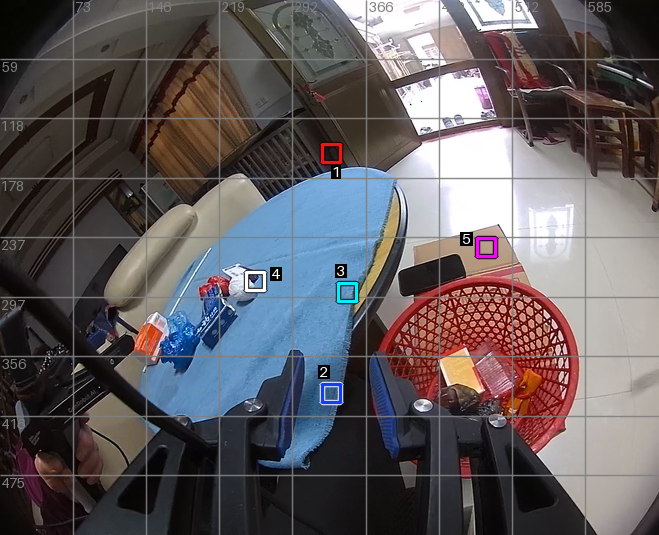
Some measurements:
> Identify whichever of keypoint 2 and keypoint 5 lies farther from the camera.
keypoint 5
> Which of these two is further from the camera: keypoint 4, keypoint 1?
keypoint 1
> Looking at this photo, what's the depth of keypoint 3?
0.330 m
